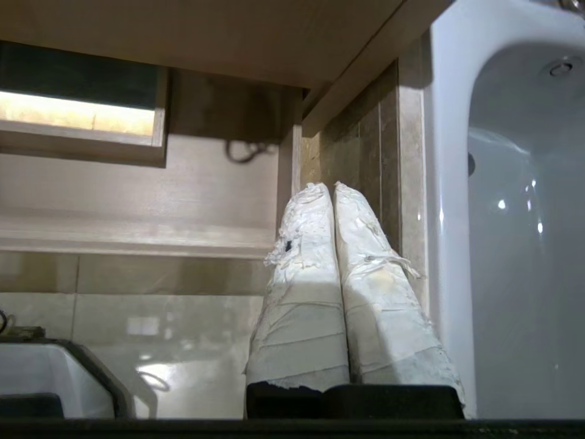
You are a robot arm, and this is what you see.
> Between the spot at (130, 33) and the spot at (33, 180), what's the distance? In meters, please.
It's about 0.373 m.
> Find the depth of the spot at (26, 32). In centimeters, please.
Around 57.9 cm.
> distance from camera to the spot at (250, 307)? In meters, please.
Its depth is about 1.096 m.
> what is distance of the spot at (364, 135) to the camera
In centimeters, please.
About 74.7 cm.
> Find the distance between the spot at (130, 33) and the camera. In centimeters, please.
Approximately 56.4 cm.
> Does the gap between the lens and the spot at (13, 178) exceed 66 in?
no
